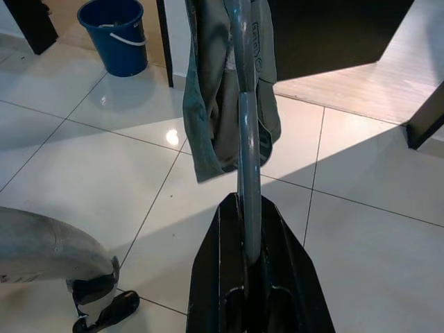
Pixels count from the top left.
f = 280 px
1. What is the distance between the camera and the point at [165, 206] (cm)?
101.5
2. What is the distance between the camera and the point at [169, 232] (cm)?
95.6
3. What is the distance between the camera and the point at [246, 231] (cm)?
7.5
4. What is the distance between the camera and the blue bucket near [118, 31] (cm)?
120.6
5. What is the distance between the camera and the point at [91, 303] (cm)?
57.7
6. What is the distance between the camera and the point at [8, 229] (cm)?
34.8
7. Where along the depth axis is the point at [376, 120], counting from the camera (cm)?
128.7
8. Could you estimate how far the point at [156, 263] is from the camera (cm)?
89.8
